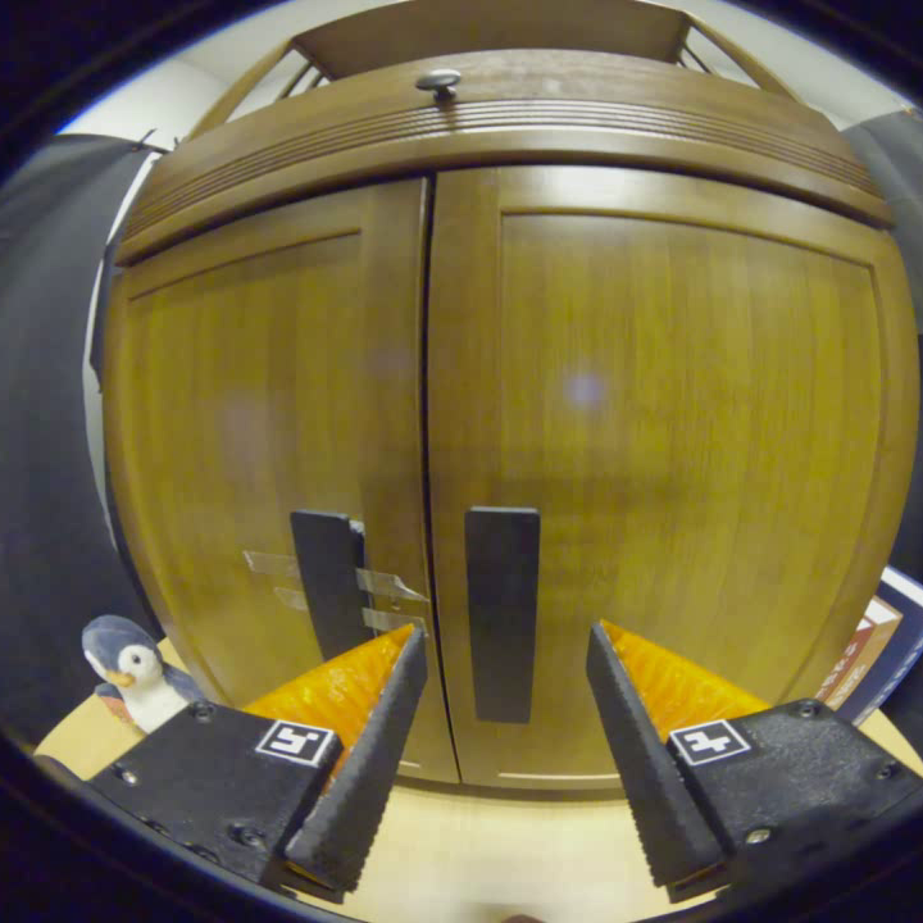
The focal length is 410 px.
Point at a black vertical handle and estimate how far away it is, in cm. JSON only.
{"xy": [504, 530], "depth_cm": 16.8}
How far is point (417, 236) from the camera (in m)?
0.165
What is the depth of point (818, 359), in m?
0.157
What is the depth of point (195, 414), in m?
0.198
